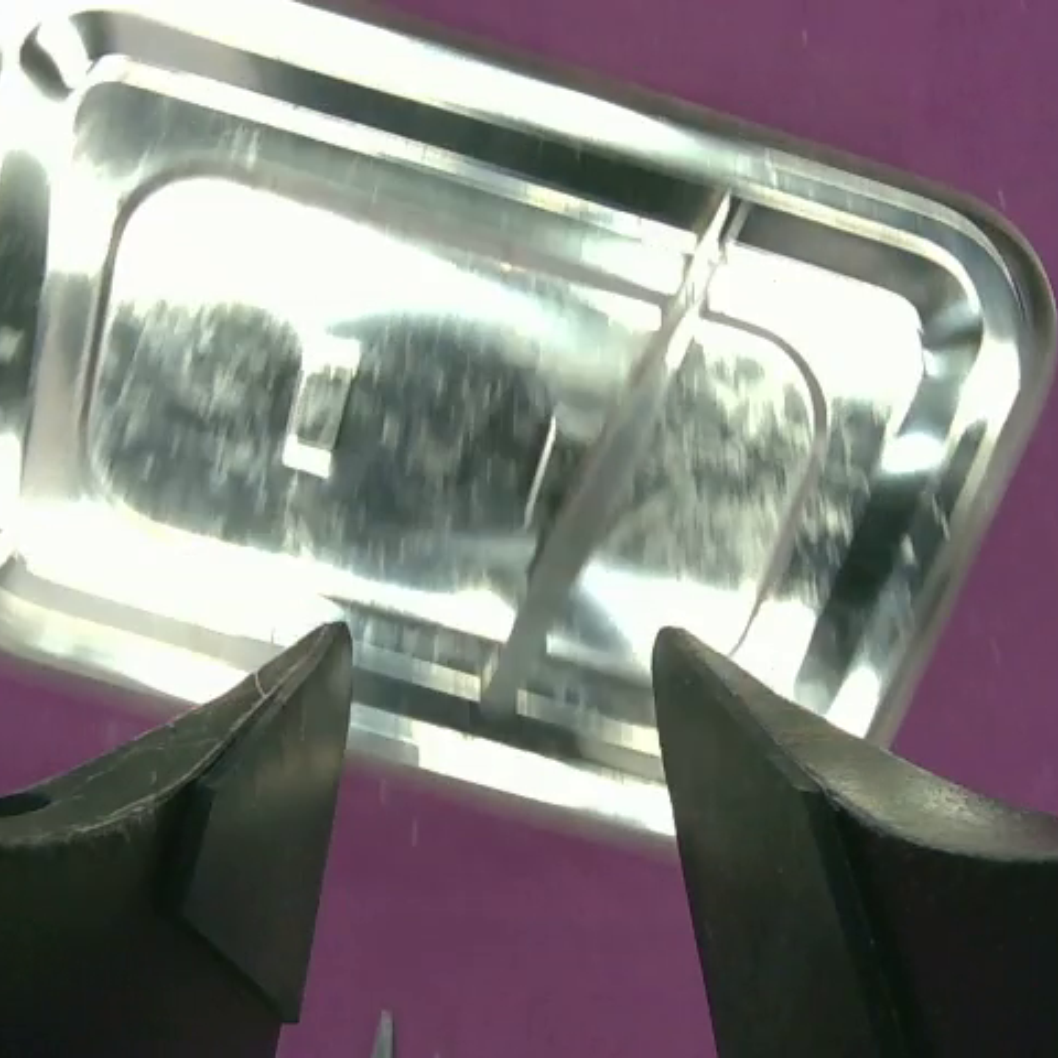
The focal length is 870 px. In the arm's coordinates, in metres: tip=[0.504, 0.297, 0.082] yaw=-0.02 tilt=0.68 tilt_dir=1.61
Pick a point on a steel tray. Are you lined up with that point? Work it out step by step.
Steel tray: pixel (318, 314)
Going straight down, the gripper lands at: (516, 562)
Gap right in the image ≈ -0.046 m
Gap up in the image ≈ 0.059 m
Image right, in the arm's axes = (cos(yaw), sin(yaw)) = (cos(-0.02), sin(-0.02)) = (1.000, -0.020)
Image up, in the arm's axes = (-sin(yaw), cos(yaw)) = (0.020, 1.000)
Move = gap right × image right + gap up × image up = -0.046 × (1.000, -0.020) + 0.059 × (0.020, 1.000) = (-0.045, 0.060) m
New position = tip + move = (0.504, 0.297) + (-0.045, 0.060) = (0.459, 0.357) m
Length of the move = √((-0.045)² + 0.060²) = 0.075 m
Lined up (within 0.02 m)? 0.075 ≥ 0.02, so no
